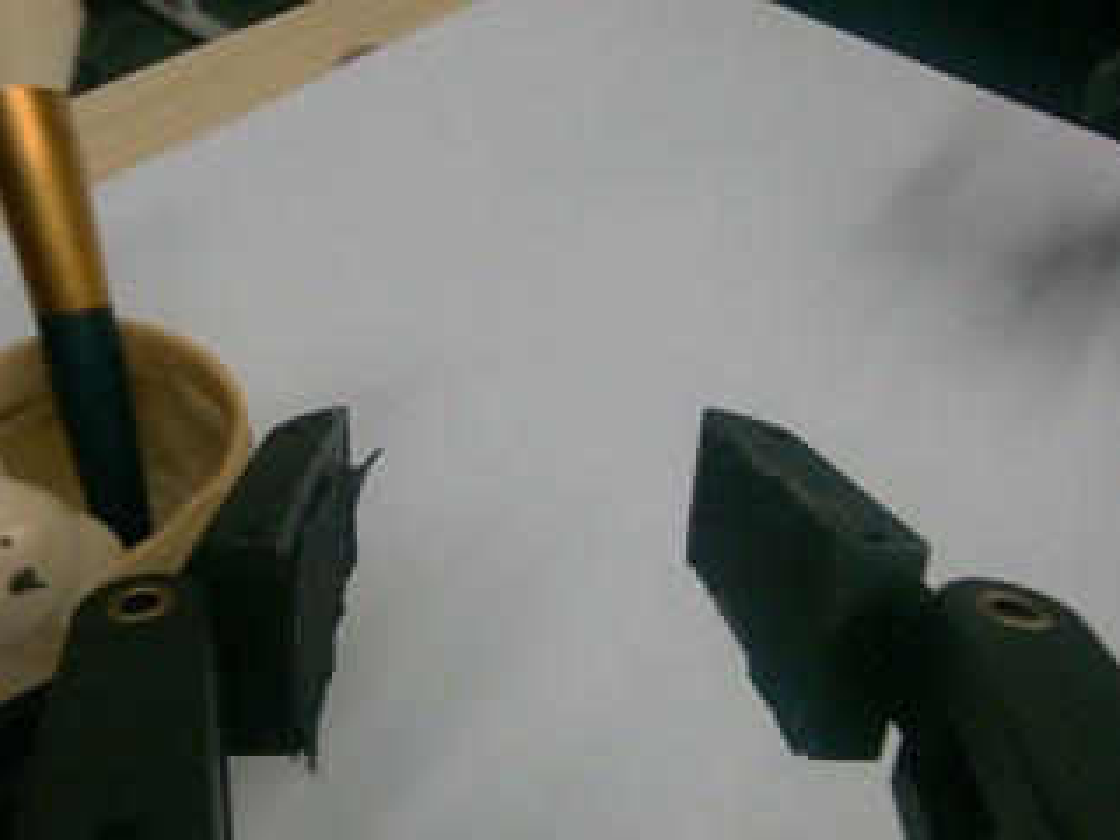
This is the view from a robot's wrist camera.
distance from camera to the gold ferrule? Approximately 15.6 cm
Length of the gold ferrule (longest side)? Approximately 4.5 cm
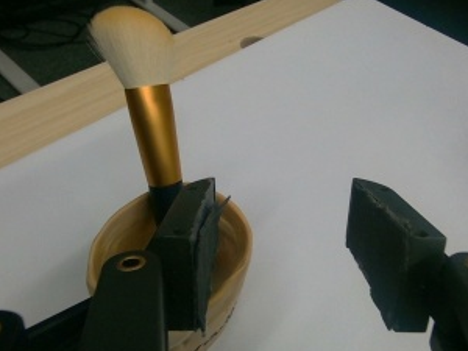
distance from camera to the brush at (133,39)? Approximately 12.7 cm
